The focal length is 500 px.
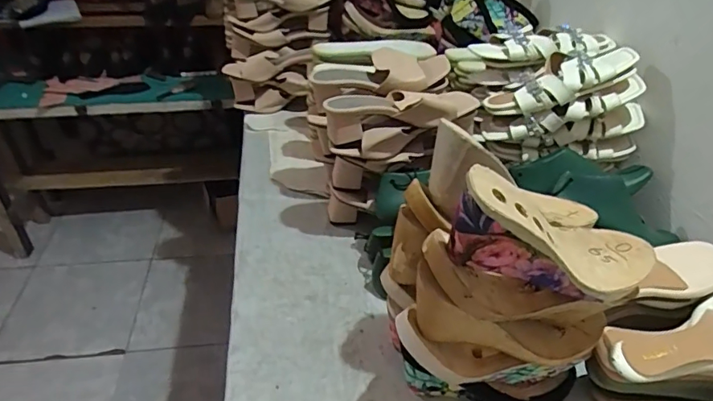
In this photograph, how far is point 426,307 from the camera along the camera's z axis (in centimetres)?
54.6

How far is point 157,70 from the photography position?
5.377 feet

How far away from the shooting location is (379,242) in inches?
30.22

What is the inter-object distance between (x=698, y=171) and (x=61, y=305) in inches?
67.01

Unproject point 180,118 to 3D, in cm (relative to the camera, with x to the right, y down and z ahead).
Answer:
(-70.8, -32.9, 202.2)

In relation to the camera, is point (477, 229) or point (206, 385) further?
point (206, 385)

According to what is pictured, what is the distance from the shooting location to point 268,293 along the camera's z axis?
0.77 m

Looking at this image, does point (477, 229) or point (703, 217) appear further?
point (703, 217)

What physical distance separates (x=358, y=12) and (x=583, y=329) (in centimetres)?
82.3

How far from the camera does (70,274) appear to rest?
170.8cm

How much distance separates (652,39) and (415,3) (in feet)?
1.94

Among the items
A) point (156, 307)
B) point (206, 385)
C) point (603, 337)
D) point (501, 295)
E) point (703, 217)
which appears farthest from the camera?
point (156, 307)

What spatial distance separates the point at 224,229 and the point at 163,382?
63.0 centimetres

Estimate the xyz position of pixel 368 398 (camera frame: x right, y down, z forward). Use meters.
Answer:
(0.015, 0.250, 0.644)

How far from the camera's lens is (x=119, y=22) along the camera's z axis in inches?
56.18

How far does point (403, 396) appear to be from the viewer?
64.6 centimetres

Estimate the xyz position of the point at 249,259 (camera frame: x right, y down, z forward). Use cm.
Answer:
(-17.5, 9.7, 83.1)

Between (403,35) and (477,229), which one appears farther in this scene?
(403,35)

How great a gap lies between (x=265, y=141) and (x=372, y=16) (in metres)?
0.38

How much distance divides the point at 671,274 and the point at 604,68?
32.8 cm

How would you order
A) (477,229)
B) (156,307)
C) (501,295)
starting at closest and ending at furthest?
(477,229) → (501,295) → (156,307)

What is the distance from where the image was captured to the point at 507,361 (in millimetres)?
581

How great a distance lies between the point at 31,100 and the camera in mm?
1410
